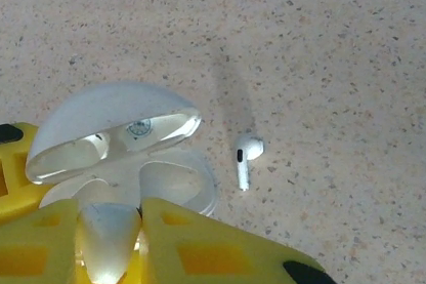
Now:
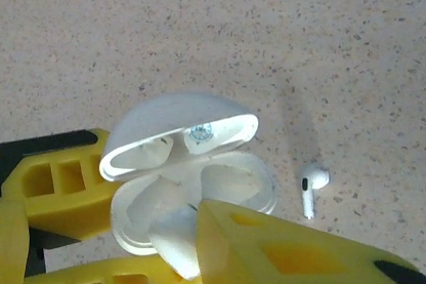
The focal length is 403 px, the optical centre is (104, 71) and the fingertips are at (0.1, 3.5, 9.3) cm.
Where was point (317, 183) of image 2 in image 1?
[252, 153]
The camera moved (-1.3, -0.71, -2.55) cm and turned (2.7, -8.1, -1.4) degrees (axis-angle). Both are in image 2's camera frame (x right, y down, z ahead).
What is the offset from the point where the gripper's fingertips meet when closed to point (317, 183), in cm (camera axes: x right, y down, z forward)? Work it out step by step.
Match in image 1: (252, 153)
Lens distortion: small
Without the rotation = (252, 153) rotated by (-2.7, 8.1, 1.4) degrees = (320, 184)
Parallax in x = 320 - 317 = 3 px, too small to triangulate
Depth ≈ 24.3 cm
Right of the camera ≈ 13.0 cm
Down from the camera ≈ 6.8 cm
From the fingertips = (right, down, depth) - fingertips = (13.0, 6.8, 24.3) - (0.1, 3.5, 9.3) = (12.9, 3.3, 15.0) cm
Is that point where the fingertips would close? no
